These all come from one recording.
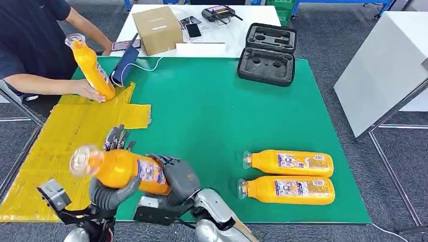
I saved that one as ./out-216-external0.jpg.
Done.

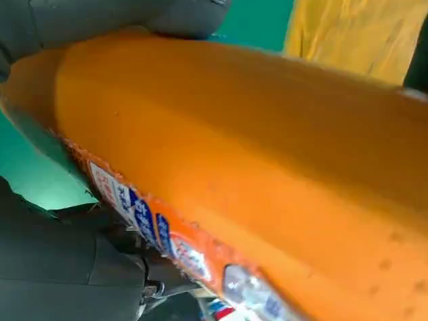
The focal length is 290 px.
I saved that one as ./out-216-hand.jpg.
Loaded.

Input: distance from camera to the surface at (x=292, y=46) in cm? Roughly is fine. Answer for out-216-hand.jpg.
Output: 40 centimeters
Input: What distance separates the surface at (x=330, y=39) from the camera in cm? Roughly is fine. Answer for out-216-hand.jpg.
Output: 42 centimeters
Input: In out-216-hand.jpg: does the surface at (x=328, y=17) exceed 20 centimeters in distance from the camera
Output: Yes
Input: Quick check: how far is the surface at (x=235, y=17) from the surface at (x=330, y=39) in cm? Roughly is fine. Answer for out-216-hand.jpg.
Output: 16 centimeters
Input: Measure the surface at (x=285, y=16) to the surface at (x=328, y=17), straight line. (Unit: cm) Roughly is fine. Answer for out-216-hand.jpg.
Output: 7 centimeters
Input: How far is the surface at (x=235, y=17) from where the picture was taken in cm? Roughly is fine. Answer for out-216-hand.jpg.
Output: 33 centimeters
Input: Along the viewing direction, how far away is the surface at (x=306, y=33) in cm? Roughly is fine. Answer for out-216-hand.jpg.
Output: 39 centimeters
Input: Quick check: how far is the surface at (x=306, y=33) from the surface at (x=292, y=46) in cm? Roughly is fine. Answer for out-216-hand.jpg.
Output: 2 centimeters
